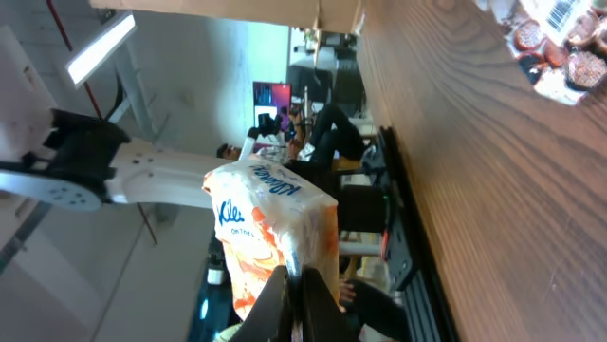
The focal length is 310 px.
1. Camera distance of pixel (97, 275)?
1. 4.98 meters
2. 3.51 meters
2
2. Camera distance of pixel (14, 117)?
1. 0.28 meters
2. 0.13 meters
1
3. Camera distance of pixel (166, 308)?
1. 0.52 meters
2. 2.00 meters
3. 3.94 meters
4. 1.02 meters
3
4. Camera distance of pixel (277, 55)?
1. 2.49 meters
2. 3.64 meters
2
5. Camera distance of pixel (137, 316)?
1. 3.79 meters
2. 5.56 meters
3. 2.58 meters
1
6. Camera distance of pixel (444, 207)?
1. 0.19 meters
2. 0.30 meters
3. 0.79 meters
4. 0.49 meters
2
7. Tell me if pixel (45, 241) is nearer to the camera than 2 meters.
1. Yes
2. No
2
